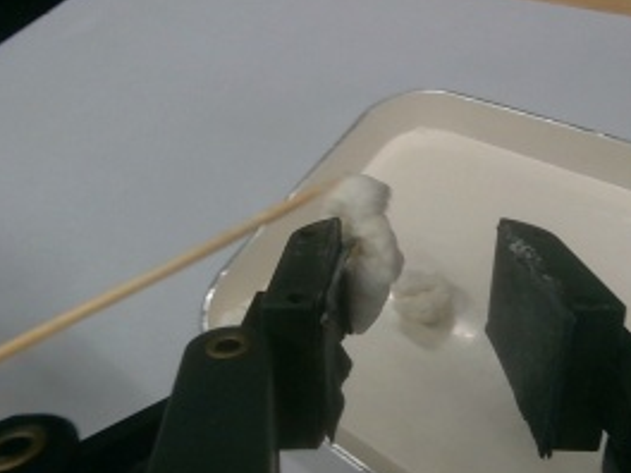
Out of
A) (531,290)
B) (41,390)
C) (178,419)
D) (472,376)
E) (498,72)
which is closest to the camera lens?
(178,419)

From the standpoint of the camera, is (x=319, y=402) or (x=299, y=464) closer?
(x=319, y=402)

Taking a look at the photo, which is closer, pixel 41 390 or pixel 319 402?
pixel 319 402

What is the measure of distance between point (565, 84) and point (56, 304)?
254 millimetres

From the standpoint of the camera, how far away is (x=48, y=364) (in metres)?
0.219

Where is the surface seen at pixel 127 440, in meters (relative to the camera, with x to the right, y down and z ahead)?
(-0.024, 0.026, 0.069)

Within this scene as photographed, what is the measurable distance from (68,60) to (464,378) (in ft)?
1.120

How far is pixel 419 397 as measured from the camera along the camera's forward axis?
6.61 inches

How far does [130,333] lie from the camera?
21.7 centimetres

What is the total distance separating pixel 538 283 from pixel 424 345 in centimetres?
10.3

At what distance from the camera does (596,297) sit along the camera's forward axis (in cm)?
7.2

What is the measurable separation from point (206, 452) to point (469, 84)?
0.787 ft

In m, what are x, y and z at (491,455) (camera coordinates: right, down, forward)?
(0.053, 0.066, 0.152)

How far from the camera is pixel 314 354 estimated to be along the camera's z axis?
0.077 m

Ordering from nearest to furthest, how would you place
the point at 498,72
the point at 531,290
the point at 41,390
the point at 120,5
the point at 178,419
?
the point at 178,419
the point at 531,290
the point at 41,390
the point at 498,72
the point at 120,5

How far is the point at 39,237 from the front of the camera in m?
0.267

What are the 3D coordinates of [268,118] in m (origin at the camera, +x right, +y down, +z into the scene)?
(-0.024, -0.063, 0.279)

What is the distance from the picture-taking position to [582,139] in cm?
19.5

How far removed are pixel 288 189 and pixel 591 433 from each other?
184 mm

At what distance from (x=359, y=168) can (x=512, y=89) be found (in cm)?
8.7

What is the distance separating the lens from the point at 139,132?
30.0cm

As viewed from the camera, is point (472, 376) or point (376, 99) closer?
point (472, 376)

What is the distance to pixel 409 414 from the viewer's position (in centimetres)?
16.6
